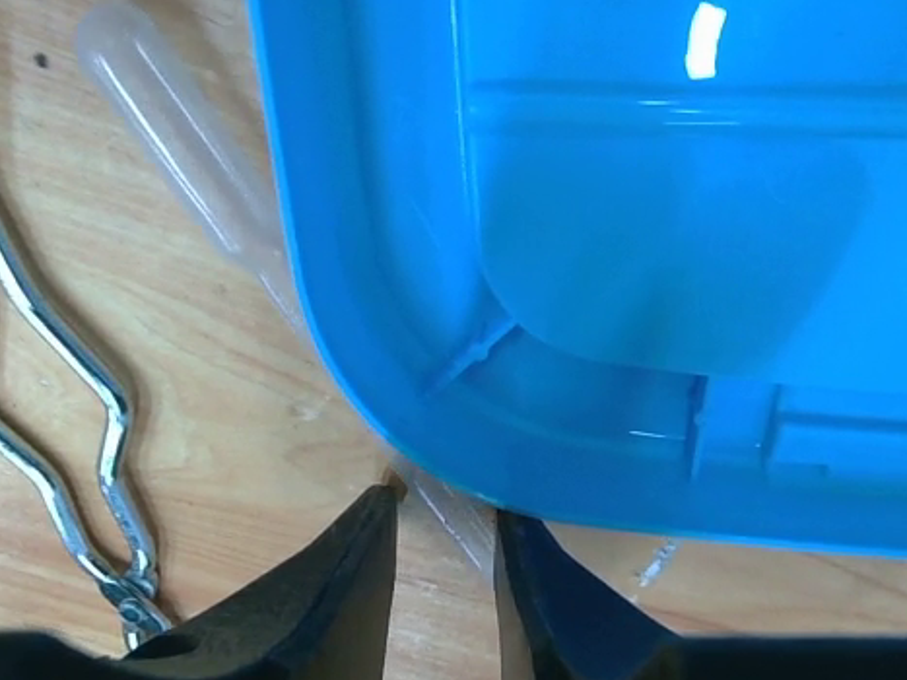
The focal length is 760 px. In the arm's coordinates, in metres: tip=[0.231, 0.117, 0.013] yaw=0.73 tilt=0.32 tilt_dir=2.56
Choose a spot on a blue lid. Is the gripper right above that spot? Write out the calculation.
Blue lid: pixel (707, 241)
Spot straight below the gripper: (444, 499)
Error right in the picture ≈ 0.041 m
Error up in the picture ≈ 0.058 m
Picture right, in the arm's axes = (cos(yaw), sin(yaw)) = (cos(0.73), sin(0.73)) = (0.745, 0.667)
Picture up, in the arm's axes = (-sin(yaw), cos(yaw)) = (-0.667, 0.745)
Move = error right × picture right + error up × picture up = 0.041 × (0.745, 0.667) + 0.058 × (-0.667, 0.745) = (-0.008, 0.071) m
New position = tip + move = (0.231, 0.117) + (-0.008, 0.071) = (0.223, 0.188) m
Distance to move = √((-0.008)² + 0.071²) = 0.071 m
Lined up (within 0.02 m)? 0.071 ≥ 0.02, so no
